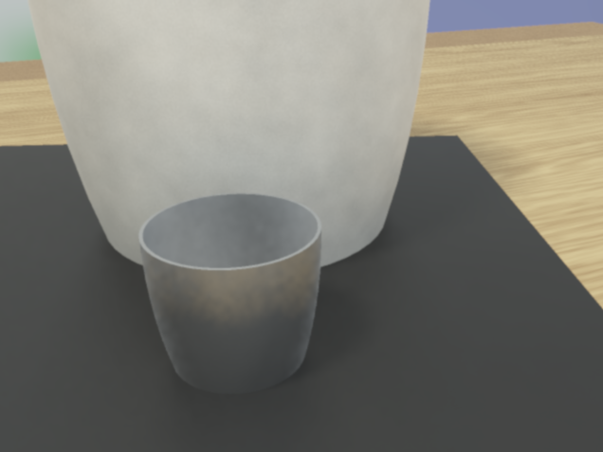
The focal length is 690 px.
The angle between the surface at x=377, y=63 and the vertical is 4 degrees.
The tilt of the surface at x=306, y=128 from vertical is 5 degrees.
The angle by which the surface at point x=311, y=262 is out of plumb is 2 degrees.
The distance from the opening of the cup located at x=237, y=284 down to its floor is 0.050 metres.
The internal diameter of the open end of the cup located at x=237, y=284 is 0.065 metres.
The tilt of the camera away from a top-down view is 65 degrees.
